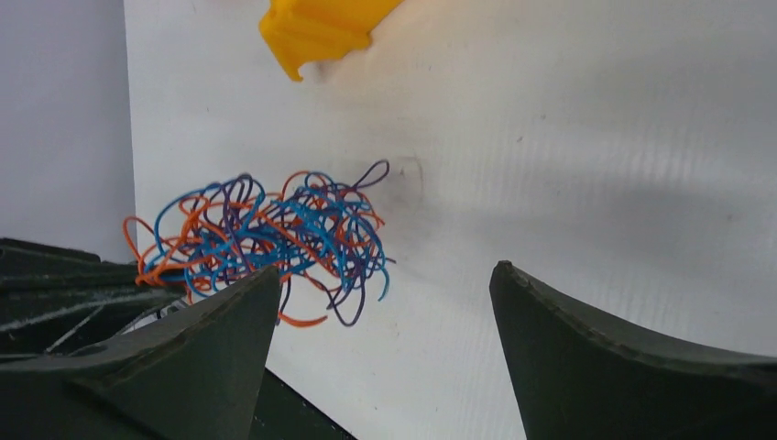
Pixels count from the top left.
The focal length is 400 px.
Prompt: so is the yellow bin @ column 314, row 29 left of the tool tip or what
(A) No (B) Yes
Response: B

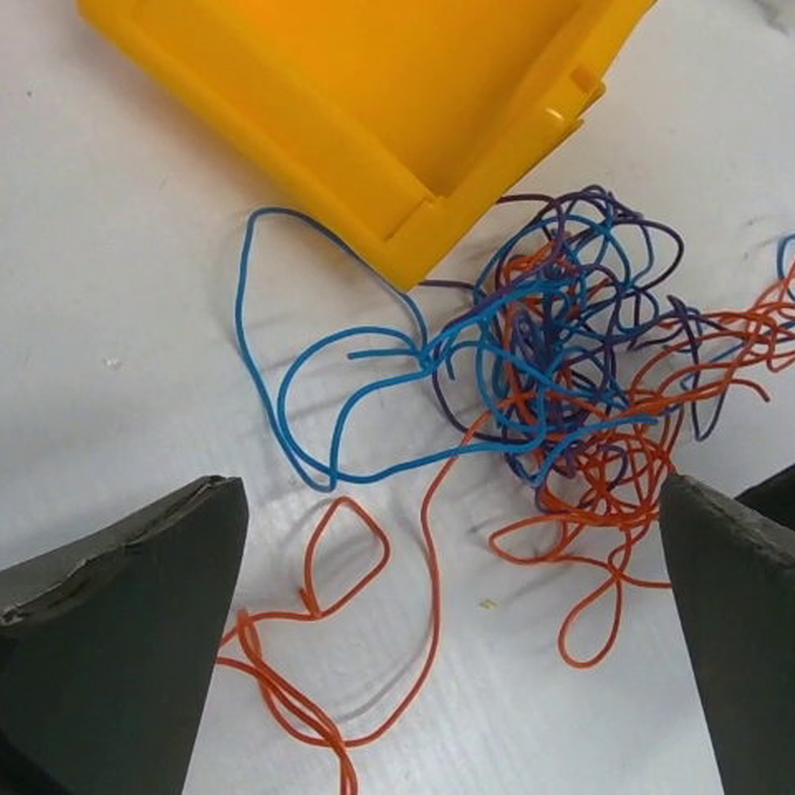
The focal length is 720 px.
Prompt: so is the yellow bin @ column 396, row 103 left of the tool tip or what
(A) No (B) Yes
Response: B

